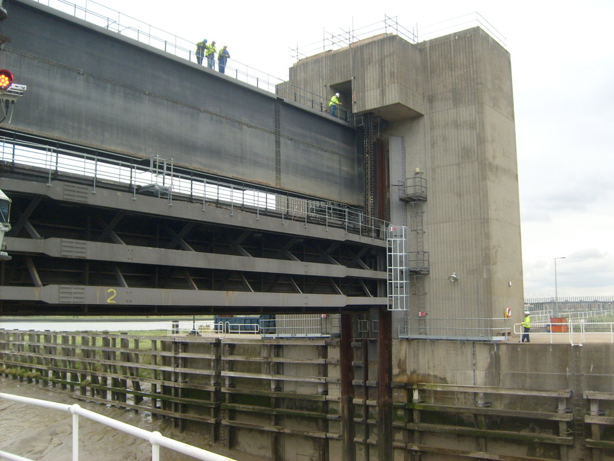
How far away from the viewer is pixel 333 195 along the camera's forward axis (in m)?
27.5

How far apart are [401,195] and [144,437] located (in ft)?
79.5

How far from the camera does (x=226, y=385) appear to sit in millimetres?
28469

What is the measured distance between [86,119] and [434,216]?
53.8ft

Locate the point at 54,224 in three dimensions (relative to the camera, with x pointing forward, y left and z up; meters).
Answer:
(15.35, 6.80, 0.17)

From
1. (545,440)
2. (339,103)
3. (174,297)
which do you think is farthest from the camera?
(339,103)

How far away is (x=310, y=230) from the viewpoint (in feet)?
67.3

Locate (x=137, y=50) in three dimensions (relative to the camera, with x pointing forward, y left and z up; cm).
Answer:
(1906, 569, 603)

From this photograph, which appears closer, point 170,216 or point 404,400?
point 170,216

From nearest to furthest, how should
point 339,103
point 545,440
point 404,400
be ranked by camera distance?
point 545,440
point 404,400
point 339,103

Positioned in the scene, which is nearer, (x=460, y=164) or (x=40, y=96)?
(x=40, y=96)

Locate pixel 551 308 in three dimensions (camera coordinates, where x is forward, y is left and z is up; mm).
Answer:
(45656, -19580, -6254)

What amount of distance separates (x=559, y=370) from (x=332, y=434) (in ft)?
32.0

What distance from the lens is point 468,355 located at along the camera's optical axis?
23719mm

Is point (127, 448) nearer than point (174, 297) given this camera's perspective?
No

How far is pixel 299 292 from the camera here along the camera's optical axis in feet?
69.0

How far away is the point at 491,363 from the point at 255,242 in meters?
10.7

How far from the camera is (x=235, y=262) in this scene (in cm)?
1769

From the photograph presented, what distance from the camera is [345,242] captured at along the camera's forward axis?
74.6 feet

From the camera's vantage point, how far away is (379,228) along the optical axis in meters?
26.1

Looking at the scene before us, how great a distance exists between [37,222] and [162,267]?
3.89 metres

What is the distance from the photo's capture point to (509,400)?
21.7 metres

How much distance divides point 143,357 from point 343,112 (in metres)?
18.7
